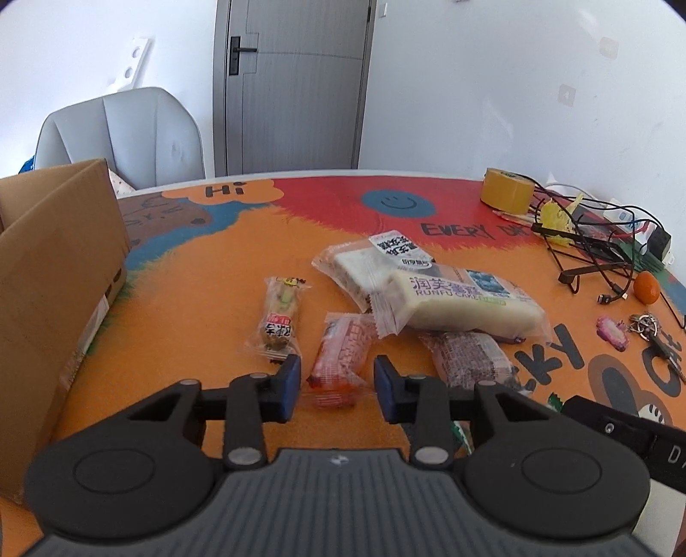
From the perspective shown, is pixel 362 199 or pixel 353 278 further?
pixel 362 199

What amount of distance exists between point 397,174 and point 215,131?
1.421 m

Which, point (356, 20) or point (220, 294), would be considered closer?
point (220, 294)

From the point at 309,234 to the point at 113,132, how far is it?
717 mm

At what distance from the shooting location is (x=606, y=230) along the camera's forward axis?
43.9 centimetres

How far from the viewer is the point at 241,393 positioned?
0.087m

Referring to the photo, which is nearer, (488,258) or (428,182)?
(488,258)

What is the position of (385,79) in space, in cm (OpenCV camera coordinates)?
(23.8, -104.9, 136.1)

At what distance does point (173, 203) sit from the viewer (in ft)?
1.090

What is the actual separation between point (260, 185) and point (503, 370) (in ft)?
1.148

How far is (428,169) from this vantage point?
3.921ft

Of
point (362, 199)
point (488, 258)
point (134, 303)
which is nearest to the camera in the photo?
point (134, 303)

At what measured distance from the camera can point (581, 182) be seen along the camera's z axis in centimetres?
57.8

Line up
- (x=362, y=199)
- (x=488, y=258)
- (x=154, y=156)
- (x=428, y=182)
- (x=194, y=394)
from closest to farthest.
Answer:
(x=194, y=394), (x=488, y=258), (x=362, y=199), (x=428, y=182), (x=154, y=156)

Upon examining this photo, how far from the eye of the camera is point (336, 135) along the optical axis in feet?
5.702

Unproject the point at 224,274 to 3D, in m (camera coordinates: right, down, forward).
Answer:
(-0.087, -0.009, 0.231)

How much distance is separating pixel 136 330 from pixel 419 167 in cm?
129.6

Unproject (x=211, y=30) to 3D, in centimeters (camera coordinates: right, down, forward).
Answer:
(-64.9, -130.7, 113.1)

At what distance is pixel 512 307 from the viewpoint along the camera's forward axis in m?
0.179

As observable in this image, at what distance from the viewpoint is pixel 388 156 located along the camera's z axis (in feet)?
4.889

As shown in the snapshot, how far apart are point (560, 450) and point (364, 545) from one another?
4.8cm

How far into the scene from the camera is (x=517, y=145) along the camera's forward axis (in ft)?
2.451

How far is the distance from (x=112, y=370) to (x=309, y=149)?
1.806 meters
